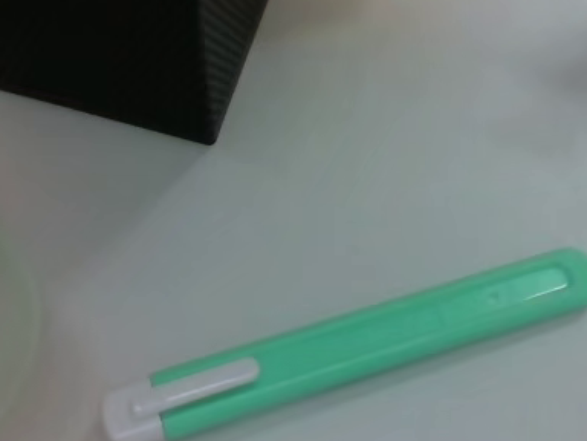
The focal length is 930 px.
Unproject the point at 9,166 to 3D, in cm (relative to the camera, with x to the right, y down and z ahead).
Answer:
(-7.7, -1.5, 25.5)

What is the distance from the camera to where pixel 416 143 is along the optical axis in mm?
261

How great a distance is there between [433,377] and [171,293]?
0.069 meters

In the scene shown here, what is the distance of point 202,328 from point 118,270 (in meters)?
0.027

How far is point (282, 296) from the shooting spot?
0.789ft

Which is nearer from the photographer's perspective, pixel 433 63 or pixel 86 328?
pixel 86 328

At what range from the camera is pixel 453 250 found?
0.810 ft

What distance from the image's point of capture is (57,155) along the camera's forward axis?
0.256m

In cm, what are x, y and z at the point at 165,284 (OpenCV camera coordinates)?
(-3.3, 1.6, 24.1)

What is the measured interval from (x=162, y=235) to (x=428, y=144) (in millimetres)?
78

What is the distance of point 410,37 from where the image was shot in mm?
276

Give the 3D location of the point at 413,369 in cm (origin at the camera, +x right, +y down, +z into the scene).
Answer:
(3.0, 3.7, 23.3)

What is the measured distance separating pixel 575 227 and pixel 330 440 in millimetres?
87

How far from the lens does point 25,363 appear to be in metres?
0.231

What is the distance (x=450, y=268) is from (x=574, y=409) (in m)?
0.045

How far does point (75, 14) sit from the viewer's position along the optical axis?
0.217 metres

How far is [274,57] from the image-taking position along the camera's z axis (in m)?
0.272

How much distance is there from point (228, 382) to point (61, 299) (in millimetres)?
51

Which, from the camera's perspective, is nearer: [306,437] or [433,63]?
[306,437]

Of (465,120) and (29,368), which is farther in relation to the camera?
(465,120)

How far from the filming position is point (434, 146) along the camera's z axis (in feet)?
0.854
